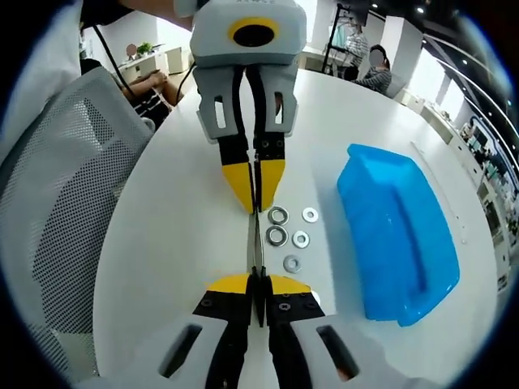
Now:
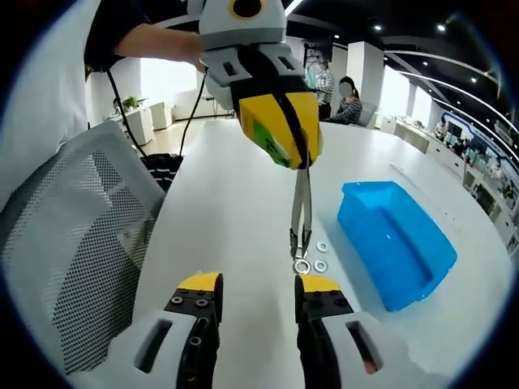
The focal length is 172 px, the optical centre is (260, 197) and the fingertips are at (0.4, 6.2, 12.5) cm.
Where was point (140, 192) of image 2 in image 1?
[128, 137]
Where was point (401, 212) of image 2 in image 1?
[414, 199]
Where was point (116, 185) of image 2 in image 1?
[103, 132]
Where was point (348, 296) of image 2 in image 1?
[321, 295]
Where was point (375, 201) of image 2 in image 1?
[386, 176]
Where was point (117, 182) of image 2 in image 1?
[103, 128]
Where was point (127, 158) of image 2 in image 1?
[116, 104]
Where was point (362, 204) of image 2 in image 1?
[370, 175]
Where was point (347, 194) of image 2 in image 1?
[353, 157]
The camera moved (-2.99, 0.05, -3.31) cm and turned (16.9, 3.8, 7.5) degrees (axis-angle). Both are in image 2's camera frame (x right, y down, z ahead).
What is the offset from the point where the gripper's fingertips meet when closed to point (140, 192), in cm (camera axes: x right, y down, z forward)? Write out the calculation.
Match in image 1: (128, 137)
Lens distortion: too large to triangulate
Depth by eye ≈ 21.6 cm
Right of the camera ≈ -18.3 cm
Down from the camera ≈ -0.8 cm
Offset = (right, down, depth) − fingertips = (-18.3, -0.8, 21.6) − (0.4, 6.2, 12.5) = (-18.7, -7.0, 9.1) cm
Would the fingertips close on that exact spot? no
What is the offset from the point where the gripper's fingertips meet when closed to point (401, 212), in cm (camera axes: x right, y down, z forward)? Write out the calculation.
Match in image 1: (414, 199)
Lens distortion: too large to triangulate
Depth by eye ≈ 19.8 cm
Right of the camera ≈ 21.9 cm
Down from the camera ≈ 2.3 cm
Offset = (right, down, depth) − fingertips = (21.9, 2.3, 19.8) − (0.4, 6.2, 12.5) = (21.5, -3.9, 7.3) cm
Would the fingertips close on that exact spot? no
